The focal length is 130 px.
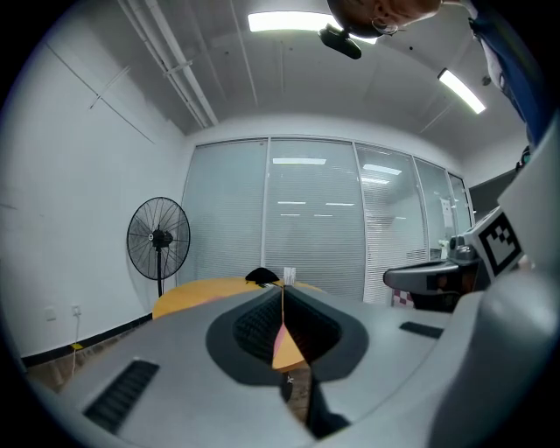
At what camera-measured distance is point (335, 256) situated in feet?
4.083

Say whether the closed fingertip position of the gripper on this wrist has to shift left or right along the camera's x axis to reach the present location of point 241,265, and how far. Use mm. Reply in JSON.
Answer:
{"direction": "left", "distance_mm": 402}

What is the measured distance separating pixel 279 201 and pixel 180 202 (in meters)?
1.196

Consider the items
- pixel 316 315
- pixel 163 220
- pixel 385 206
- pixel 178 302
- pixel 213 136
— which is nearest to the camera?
pixel 316 315

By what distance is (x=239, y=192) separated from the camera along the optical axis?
139.0cm

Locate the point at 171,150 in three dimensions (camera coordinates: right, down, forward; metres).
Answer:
(-1.436, -0.970, 1.331)

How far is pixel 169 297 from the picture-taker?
1.655 feet

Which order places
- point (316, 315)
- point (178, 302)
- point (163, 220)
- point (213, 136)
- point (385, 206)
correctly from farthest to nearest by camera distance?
1. point (213, 136)
2. point (385, 206)
3. point (163, 220)
4. point (178, 302)
5. point (316, 315)

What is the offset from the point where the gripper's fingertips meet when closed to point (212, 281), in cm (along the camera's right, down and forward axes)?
(-53.3, 39.1, 80.0)

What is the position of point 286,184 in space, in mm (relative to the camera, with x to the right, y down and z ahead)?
(67, -427, 1384)

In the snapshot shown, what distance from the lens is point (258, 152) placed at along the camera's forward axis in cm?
146.7

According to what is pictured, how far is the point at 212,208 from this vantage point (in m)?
1.371

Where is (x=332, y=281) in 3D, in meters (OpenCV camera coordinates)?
(0.515, 0.573, 1.208)

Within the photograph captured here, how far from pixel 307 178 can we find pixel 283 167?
0.304 m

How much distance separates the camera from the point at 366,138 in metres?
1.447

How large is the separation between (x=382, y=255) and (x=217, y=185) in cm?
201.2

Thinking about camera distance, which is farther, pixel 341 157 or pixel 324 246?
pixel 341 157

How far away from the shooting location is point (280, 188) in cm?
137.9

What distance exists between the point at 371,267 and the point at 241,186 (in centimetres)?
165.7

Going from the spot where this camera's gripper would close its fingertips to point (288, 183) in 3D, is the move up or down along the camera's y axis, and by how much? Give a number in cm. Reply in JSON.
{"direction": "up", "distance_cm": 49.1}

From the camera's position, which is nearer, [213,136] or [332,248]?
[332,248]

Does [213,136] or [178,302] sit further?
[213,136]

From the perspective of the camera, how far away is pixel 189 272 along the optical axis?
4.145 feet

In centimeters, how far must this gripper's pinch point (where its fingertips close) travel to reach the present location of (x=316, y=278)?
125.9

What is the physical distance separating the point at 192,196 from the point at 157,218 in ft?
1.707

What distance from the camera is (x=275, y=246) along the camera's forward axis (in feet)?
4.219

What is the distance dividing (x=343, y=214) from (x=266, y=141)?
1.269 meters
